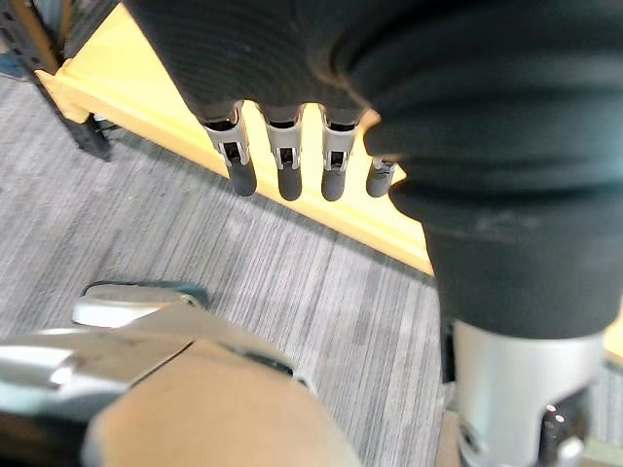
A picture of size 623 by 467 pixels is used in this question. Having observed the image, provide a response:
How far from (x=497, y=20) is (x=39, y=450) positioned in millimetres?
193

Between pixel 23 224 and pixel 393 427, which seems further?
pixel 393 427

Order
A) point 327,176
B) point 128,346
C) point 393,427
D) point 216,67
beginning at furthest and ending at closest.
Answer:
1. point 393,427
2. point 327,176
3. point 128,346
4. point 216,67

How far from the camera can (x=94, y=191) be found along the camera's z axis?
1.538 ft

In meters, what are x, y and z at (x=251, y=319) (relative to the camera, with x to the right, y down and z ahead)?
(-0.116, 0.135, 0.506)

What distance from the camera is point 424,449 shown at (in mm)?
575

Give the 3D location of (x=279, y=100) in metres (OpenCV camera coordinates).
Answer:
(-0.012, -0.043, 0.090)

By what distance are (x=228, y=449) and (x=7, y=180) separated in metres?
0.556

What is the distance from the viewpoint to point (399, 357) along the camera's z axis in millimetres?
592

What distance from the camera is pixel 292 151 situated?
0.524 ft

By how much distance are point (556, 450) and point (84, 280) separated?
0.555 meters

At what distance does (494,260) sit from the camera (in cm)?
5.2

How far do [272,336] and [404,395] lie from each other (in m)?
0.296

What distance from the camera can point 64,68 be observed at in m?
0.307

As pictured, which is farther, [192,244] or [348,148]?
[192,244]

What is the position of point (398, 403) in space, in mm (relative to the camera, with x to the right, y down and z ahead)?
(156, 316, 573)

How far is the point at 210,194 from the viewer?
20.65 inches

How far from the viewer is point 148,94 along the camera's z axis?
1.081 ft

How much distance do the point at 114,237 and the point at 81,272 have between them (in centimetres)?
6.7

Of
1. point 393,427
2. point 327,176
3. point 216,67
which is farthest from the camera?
point 393,427

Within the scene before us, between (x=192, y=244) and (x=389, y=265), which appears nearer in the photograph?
(x=192, y=244)

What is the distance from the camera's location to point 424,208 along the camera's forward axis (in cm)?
5.7
